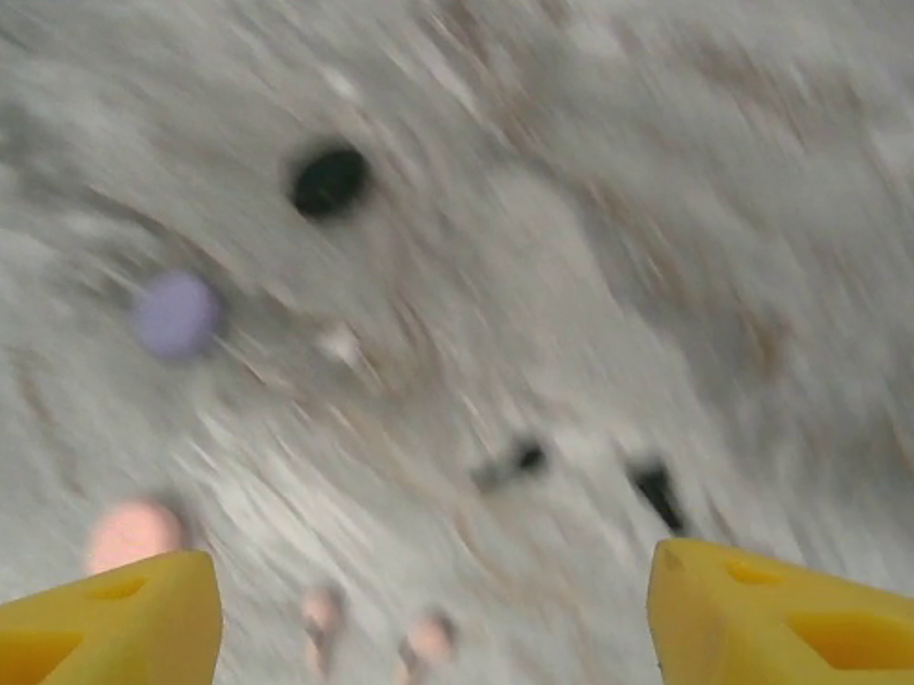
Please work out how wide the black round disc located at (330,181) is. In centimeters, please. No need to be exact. Best guess: 5 cm.
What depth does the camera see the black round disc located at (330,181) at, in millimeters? It's roughly 399 mm from the lens.
